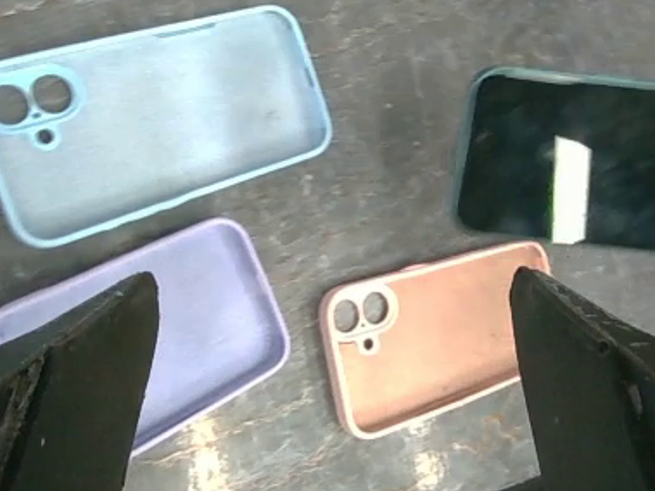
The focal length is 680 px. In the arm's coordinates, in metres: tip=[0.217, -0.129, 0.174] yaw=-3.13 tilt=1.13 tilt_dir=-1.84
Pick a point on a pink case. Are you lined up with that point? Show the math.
Pink case: pixel (445, 332)
Going straight down, the gripper lands at: (145, 306)
Gap right in the image ~ 0.161 m
Gap up in the image ~ -0.013 m
Image right, in the arm's axes = (cos(yaw), sin(yaw)) = (cos(-3.13), sin(-3.13)) = (-1.000, -0.012)
Image up, in the arm's axes = (-sin(yaw), cos(yaw)) = (0.012, -1.000)
Move = gap right * image right + gap up * image up = 0.161 * (-1.000, -0.012) + (-0.013) * (0.012, -1.000) = (-0.161, 0.011) m
New position = tip + move = (0.217, -0.129) + (-0.161, 0.011) = (0.056, -0.118) m
Length of the move = sqrt((-0.161)**2 + 0.011**2) = 0.161 m
Lined up (within 0.02 m)? 0.161 >= 0.02, so no
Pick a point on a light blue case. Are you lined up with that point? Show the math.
Light blue case: pixel (151, 121)
Going straight down, the gripper lands at: (145, 306)
Gap right in the image ~ -0.002 m
Gap up in the image ~ 0.081 m
Image right, in the arm's axes = (cos(yaw), sin(yaw)) = (cos(-3.13), sin(-3.13)) = (-1.000, -0.012)
Image up, in the arm's axes = (-sin(yaw), cos(yaw)) = (0.012, -1.000)
Move = gap right * image right + gap up * image up = -0.002 * (-1.000, -0.012) + 0.081 * (0.012, -1.000) = (0.003, -0.081) m
New position = tip + move = (0.217, -0.129) + (0.003, -0.081) = (0.220, -0.210) m
Length of the move = sqrt(0.003**2 + (-0.081)**2) = 0.081 m
Lined up (within 0.02 m)? 0.081 >= 0.02, so no
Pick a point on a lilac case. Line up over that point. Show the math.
Lilac case: pixel (208, 320)
Going straight down, the gripper lands at: (145, 306)
Gap right in the image ~ 0.028 m
Gap up in the image ~ -0.005 m
Image right, in the arm's axes = (cos(yaw), sin(yaw)) = (cos(-3.13), sin(-3.13)) = (-1.000, -0.012)
Image up, in the arm's axes = (-sin(yaw), cos(yaw)) = (0.012, -1.000)
Move = gap right * image right + gap up * image up = 0.028 * (-1.000, -0.012) + (-0.005) * (0.012, -1.000) = (-0.028, 0.005) m
New position = tip + move = (0.217, -0.129) + (-0.028, 0.005) = (0.189, -0.124) m
Length of the move = sqrt((-0.028)**2 + 0.005**2) = 0.028 m
Lined up to begin with (within 0.02 m)? 0.028 >= 0.02, so no
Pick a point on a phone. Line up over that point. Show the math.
Phone: pixel (635, 161)
Going straight down, the gripper lands at: (145, 306)
Gap right in the image ~ 0.159 m
Gap up in the image ~ 0.055 m
Image right, in the arm's axes = (cos(yaw), sin(yaw)) = (cos(-3.13), sin(-3.13)) = (-1.000, -0.012)
Image up, in the arm's axes = (-sin(yaw), cos(yaw)) = (0.012, -1.000)
Move = gap right * image right + gap up * image up = 0.159 * (-1.000, -0.012) + 0.055 * (0.012, -1.000) = (-0.158, -0.057) m
New position = tip + move = (0.217, -0.129) + (-0.158, -0.057) = (0.059, -0.186) m
Length of the move = sqrt((-0.158)**2 + (-0.057)**2) = 0.168 m
Lined up to begin with (within 0.02 m)? 0.168 >= 0.02, so no
